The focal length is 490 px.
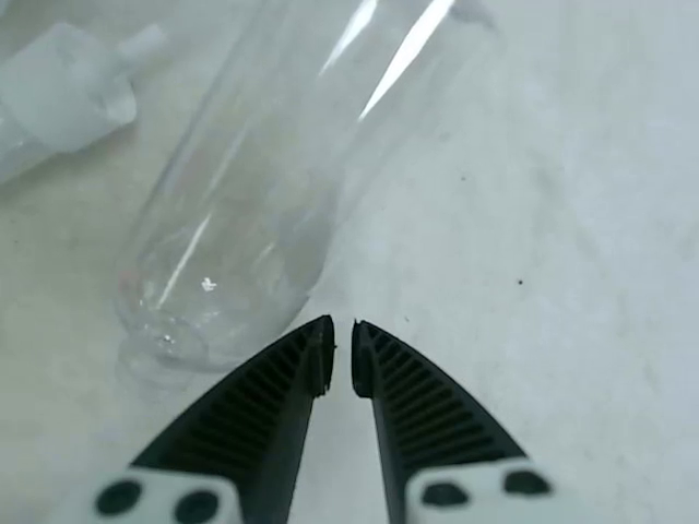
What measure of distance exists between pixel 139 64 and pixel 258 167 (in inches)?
1.42

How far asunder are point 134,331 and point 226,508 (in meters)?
0.09

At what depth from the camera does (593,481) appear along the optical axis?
16.4cm

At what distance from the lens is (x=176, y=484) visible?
74mm

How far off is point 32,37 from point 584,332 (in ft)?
0.54

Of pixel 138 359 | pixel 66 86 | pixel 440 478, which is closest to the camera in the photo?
pixel 440 478

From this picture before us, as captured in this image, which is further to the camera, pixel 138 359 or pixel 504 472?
pixel 138 359

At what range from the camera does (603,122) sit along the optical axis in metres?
0.12

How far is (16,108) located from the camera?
0.350ft

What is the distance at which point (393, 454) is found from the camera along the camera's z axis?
3.39 inches

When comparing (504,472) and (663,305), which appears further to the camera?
(663,305)

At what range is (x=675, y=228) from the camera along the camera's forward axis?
13.1cm

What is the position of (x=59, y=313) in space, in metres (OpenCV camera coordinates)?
(-0.089, 0.015, 0.147)

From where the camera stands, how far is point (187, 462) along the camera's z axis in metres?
0.09

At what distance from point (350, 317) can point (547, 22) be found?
9.0cm

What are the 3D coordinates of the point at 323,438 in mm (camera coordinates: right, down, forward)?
(-11, 58, 162)

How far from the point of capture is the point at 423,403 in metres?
0.10

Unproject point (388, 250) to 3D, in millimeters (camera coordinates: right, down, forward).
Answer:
(9, -3, 135)

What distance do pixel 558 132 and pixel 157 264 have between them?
11.2 centimetres

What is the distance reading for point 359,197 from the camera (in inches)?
5.14

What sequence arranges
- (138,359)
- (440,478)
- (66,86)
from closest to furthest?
(440,478) < (66,86) < (138,359)

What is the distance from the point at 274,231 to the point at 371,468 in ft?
0.29
